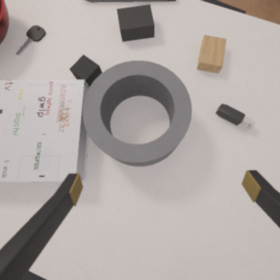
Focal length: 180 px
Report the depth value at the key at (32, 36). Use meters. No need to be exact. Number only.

0.27

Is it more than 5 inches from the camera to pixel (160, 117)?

Yes

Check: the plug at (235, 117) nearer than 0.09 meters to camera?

No

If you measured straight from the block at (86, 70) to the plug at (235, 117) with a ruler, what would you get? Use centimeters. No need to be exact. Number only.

19

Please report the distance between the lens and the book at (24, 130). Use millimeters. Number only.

205

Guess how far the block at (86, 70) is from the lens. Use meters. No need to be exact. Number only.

0.22

